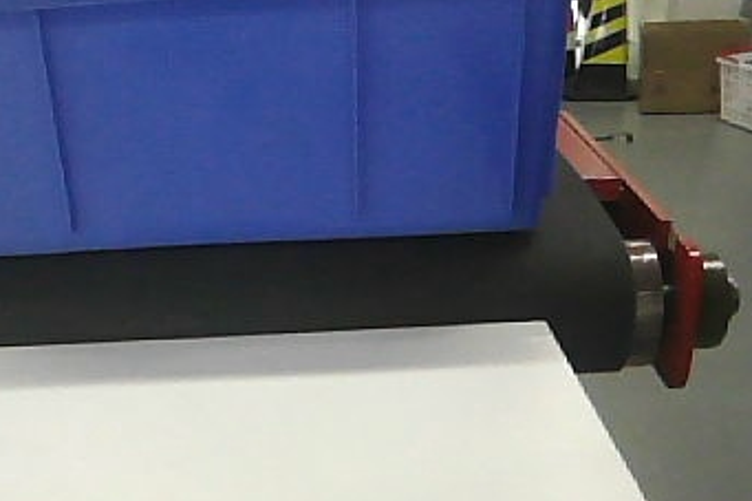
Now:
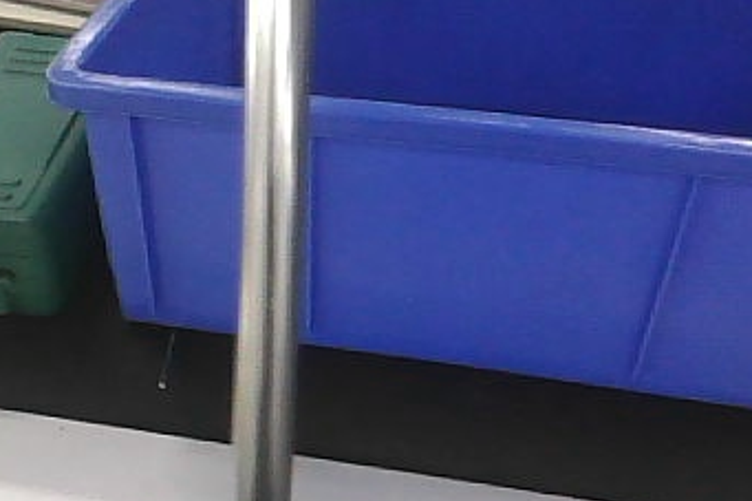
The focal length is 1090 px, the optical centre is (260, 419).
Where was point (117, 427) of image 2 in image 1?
out of view
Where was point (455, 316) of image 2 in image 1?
[195, 189]
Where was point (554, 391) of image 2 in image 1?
[298, 254]
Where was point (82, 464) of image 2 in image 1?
out of view
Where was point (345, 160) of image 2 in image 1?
[69, 40]
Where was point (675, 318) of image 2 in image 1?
[376, 150]
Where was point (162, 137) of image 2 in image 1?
out of view
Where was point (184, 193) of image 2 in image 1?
out of view
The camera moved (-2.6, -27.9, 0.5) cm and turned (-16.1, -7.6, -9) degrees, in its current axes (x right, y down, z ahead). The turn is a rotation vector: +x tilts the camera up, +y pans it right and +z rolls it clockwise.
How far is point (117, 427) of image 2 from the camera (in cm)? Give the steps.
Same point in image 1: out of view, so can't triangulate
Estimated depth: about 69.2 cm
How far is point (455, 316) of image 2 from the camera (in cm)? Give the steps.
Same point in image 1: (195, 189)
Lens distortion: small
With the camera's turn undone = (195, 189) rotated by (16.1, 7.6, 9) degrees = (408, -158)
Parallax in y = -158 - 316 = -474 px
Pixels from centre = -158 - 419 = -577 px
Depth = (focal length * move down - pixels from centre * move ahead) / parallax = (1090 * (-27.9) - (-577) * 0.5) / (-474) = (-30411 - (-288.5)) / (-474) = -30122.5 / (-474) = 63.5 cm
